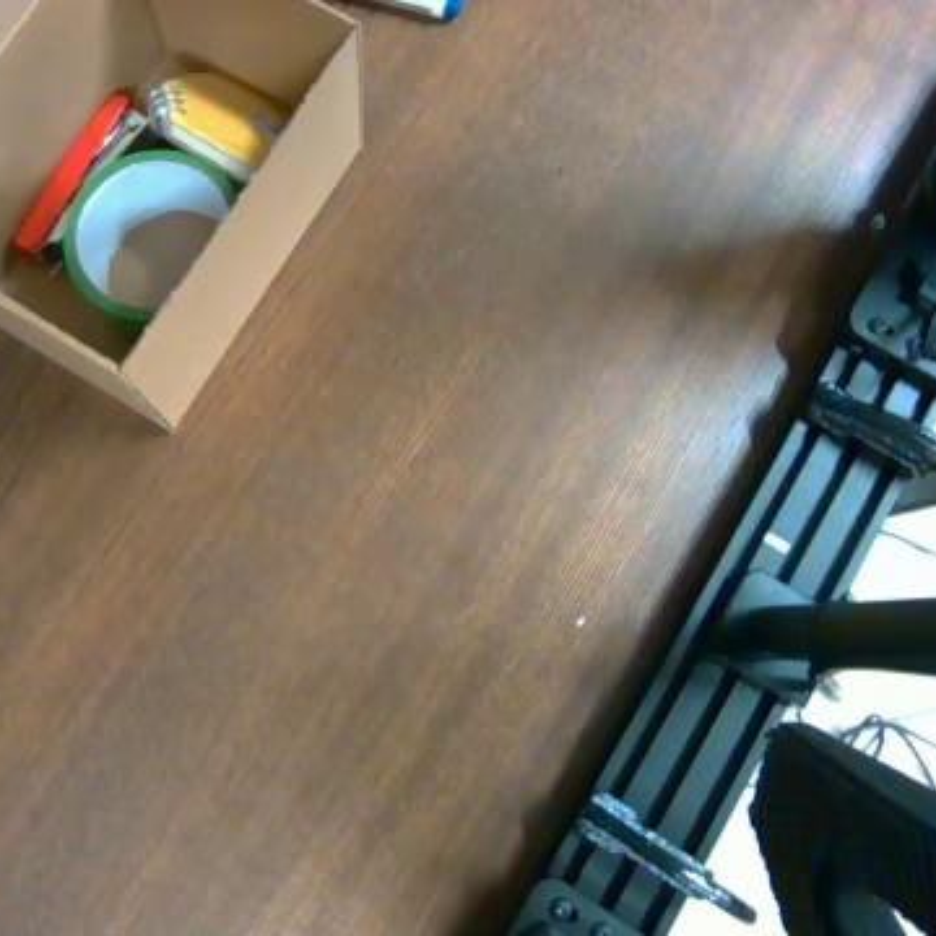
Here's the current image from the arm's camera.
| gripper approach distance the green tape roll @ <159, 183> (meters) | 0.37 |
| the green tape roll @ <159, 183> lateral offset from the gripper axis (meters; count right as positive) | -0.10 |
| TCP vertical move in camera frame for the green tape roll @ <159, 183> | up |
